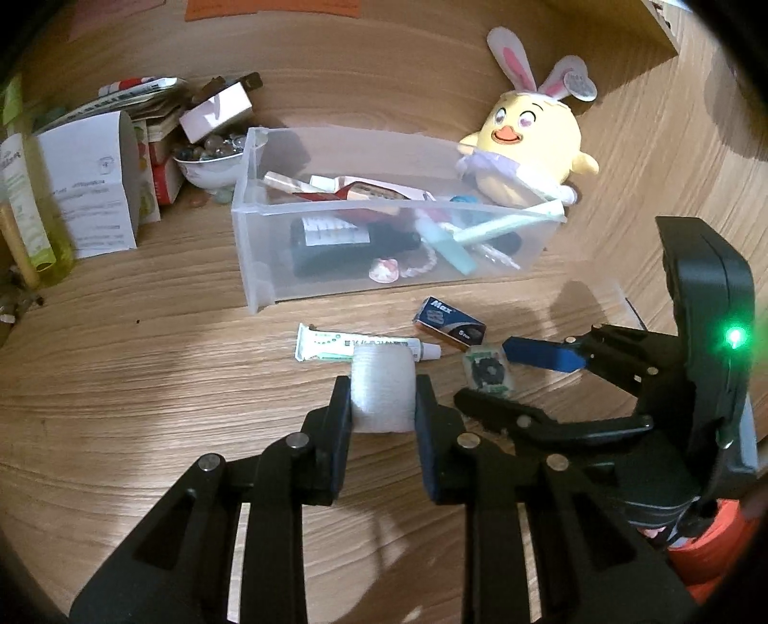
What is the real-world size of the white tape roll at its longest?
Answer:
approximately 4 cm
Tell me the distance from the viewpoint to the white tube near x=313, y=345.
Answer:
approximately 16 cm
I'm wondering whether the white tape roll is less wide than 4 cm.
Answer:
yes
